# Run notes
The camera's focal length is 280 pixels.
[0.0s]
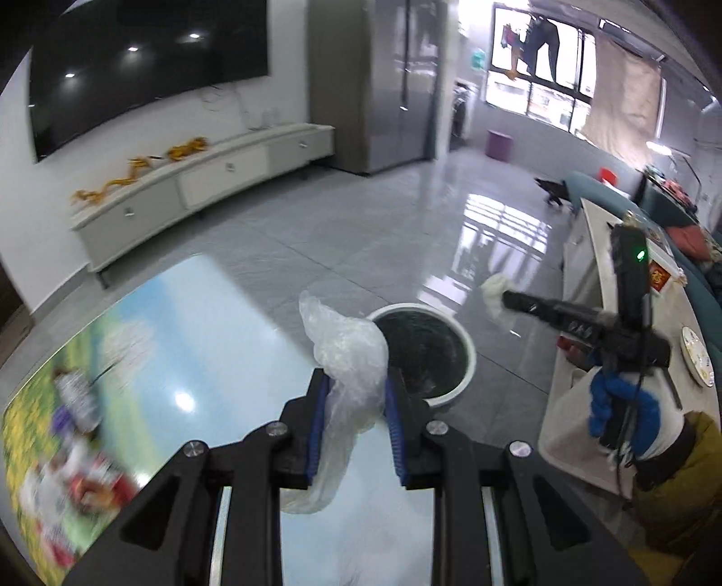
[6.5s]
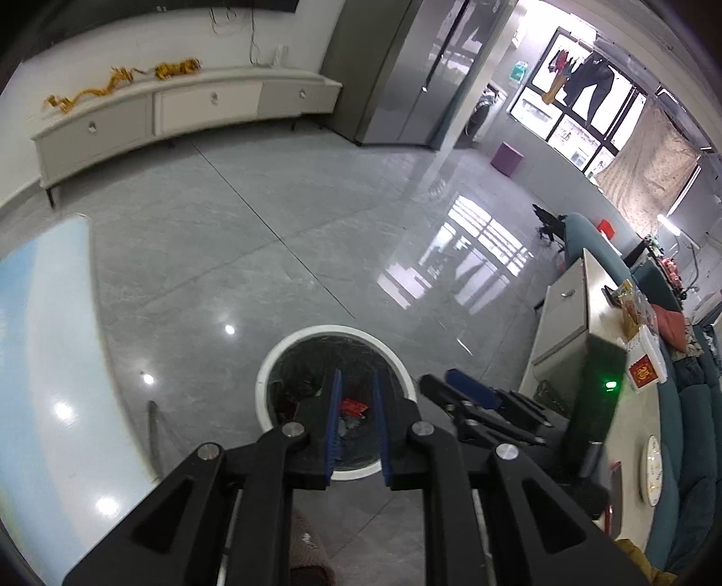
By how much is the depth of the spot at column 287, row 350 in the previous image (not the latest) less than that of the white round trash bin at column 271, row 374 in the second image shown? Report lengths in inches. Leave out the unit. 3.9
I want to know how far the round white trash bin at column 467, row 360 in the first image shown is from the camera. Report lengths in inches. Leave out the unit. 20.3
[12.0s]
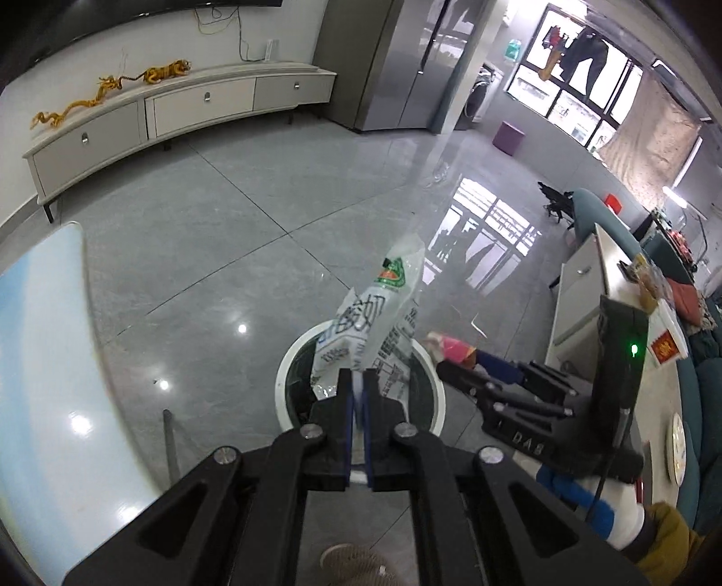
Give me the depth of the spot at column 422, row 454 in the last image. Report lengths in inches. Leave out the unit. 2.7
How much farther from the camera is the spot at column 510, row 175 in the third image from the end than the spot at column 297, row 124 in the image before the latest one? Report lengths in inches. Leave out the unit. 30.7
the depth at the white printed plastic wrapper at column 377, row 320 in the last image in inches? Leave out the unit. 5.2
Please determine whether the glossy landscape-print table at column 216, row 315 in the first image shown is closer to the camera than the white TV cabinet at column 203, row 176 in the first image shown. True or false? True
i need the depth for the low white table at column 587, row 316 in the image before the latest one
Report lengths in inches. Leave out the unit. 23.3
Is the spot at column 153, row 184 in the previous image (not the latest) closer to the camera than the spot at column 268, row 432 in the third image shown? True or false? False
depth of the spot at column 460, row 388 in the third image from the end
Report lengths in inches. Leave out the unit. 18.0
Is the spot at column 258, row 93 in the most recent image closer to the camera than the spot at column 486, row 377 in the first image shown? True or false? False
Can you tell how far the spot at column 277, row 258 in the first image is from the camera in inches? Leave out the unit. 45.8
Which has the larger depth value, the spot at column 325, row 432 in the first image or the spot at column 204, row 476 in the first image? spot at column 325, row 432 in the first image
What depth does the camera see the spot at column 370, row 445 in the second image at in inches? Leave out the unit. 17.7
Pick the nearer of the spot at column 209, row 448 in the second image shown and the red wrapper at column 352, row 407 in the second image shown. spot at column 209, row 448 in the second image shown
